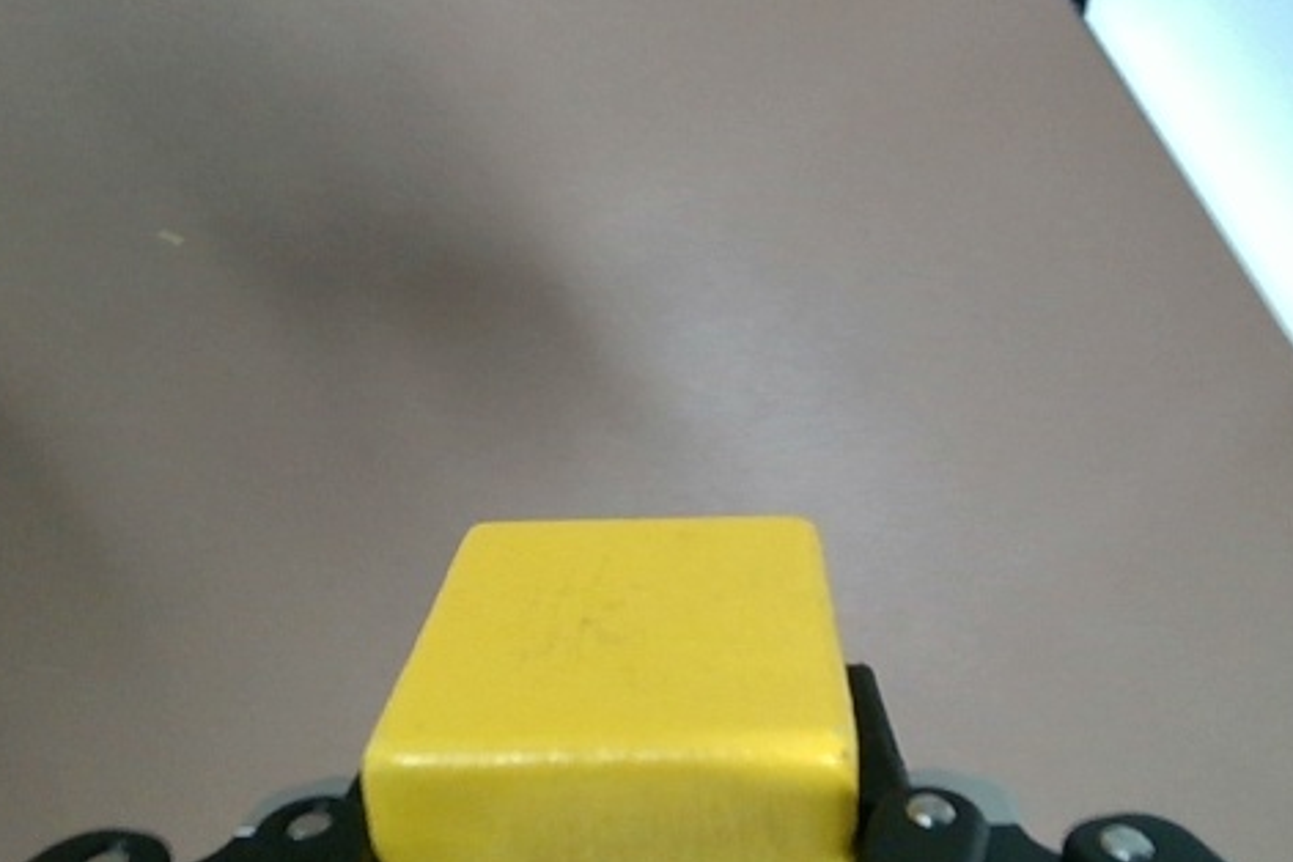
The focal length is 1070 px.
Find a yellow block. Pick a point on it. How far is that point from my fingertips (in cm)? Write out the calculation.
Where the fingertips would meet: pixel (647, 720), depth ≈ 16.4 cm
Yellow block: pixel (610, 761), depth ≈ 10.5 cm
Forward = object depth - fingertip depth = 10.5 - 16.4 = -5.9 cm
Right of the fingertips ≈ 0.0 cm
Down from the fingertips ≈ -1.7 cm
Total distance = sqrt(forward^2 + right^2 + down^2) = sqrt((-5.9)^2 + 0.0^2 + (-1.7)^2) = 6.1 cm
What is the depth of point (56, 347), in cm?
35.8
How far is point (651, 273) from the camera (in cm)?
38.5
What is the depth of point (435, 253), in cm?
37.5
